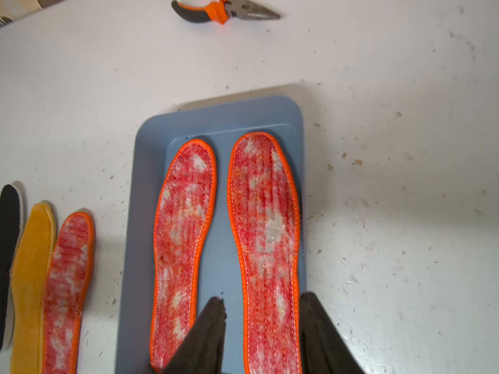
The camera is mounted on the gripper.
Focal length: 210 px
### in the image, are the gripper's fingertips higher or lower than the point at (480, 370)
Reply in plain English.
In the image, the gripper's fingertips appear higher than the point at (480, 370).

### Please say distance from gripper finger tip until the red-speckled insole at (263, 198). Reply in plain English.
I'd put it at 0.126 metres.

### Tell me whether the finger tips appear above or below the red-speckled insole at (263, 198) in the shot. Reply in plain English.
In the shot, the finger tips are below the red-speckled insole at (263, 198).

